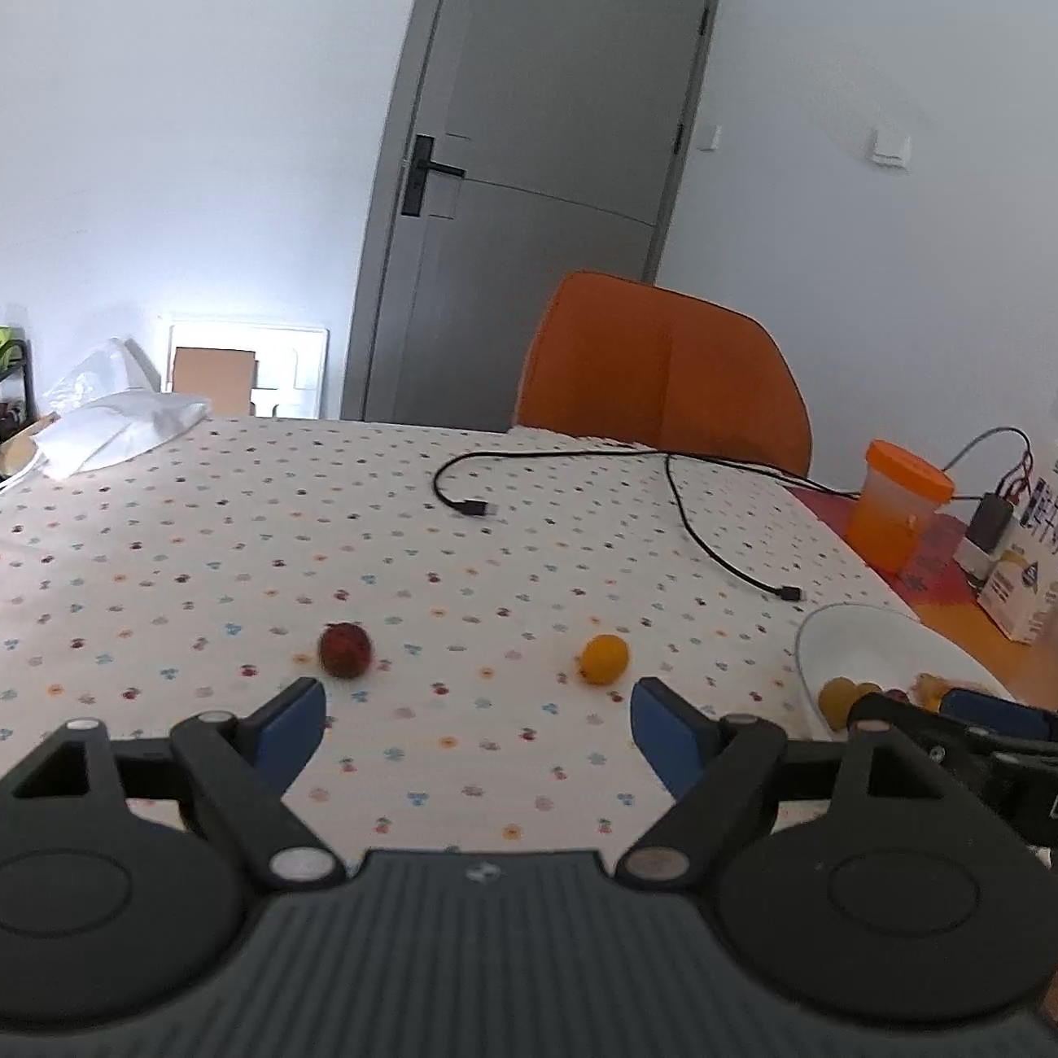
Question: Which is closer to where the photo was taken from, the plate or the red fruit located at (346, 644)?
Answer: the red fruit

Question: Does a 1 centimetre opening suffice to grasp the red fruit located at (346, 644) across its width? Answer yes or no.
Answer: no

